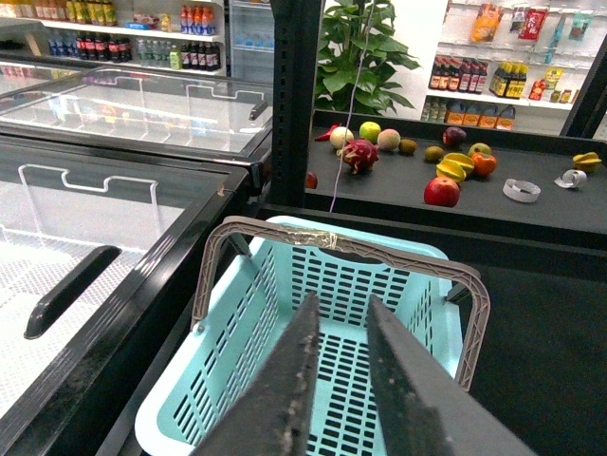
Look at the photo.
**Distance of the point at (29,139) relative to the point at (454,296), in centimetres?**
101.0cm.

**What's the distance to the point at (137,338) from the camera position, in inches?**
18.2in.

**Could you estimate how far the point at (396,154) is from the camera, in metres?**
1.389m.

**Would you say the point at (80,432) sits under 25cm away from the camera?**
No.

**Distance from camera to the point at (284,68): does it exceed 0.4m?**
Yes.

